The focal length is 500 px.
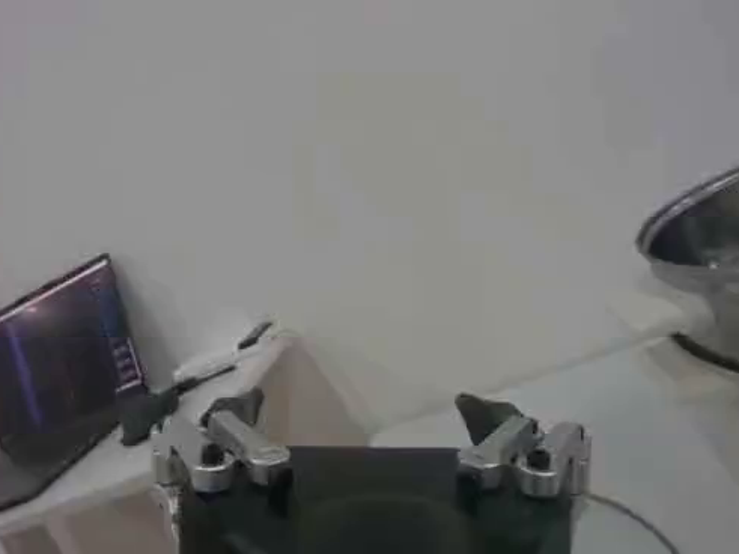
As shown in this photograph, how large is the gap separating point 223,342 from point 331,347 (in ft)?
0.618

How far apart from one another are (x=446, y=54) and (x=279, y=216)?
330mm

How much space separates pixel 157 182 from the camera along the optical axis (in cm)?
78.7

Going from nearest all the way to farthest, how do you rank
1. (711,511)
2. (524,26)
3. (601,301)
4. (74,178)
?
(711,511) → (524,26) → (601,301) → (74,178)

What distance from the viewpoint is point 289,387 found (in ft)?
2.721

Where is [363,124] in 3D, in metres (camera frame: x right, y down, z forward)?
(-0.010, -0.218, 0.713)

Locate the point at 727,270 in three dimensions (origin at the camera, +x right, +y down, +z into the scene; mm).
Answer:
(214, -4, 308)

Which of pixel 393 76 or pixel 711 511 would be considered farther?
pixel 393 76

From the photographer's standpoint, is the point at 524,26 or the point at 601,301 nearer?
the point at 524,26

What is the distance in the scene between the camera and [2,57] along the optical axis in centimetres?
77.4

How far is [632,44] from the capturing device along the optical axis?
2.064ft

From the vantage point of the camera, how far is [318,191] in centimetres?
74.9

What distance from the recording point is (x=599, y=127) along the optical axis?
66.1 cm

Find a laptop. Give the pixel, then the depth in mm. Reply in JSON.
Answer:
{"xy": [54, 362], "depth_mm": 843}

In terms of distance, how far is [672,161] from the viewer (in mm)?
658

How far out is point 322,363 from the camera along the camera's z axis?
32.31 inches

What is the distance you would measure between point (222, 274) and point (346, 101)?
1.115ft

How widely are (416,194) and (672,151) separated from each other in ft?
1.080
